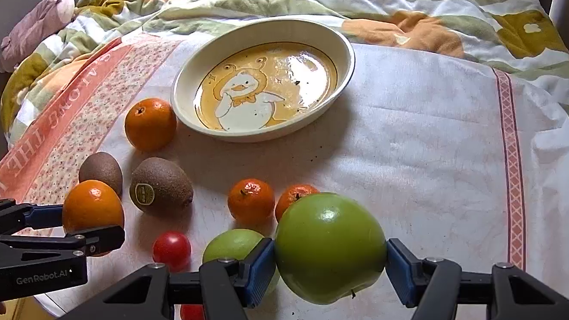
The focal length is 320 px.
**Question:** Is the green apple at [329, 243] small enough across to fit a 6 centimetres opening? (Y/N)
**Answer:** Y

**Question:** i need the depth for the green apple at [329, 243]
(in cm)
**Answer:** 12.0 centimetres

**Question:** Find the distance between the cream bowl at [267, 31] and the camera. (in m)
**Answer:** 0.383 metres

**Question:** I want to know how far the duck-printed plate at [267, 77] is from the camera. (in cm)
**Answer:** 35.2 centimetres

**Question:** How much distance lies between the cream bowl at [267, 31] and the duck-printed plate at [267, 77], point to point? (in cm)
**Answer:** 8.0 centimetres

